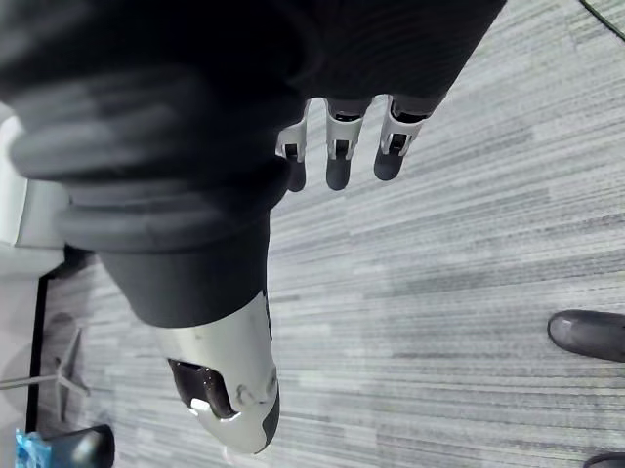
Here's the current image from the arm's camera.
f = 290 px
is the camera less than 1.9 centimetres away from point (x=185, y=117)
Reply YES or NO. NO.
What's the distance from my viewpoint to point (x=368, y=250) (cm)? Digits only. 65.7
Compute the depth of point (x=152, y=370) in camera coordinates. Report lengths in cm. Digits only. 107.8
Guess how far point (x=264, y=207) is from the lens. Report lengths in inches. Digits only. 2.6
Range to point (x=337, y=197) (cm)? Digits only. 72.5
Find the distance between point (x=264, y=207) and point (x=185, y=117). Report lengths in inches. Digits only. 1.0
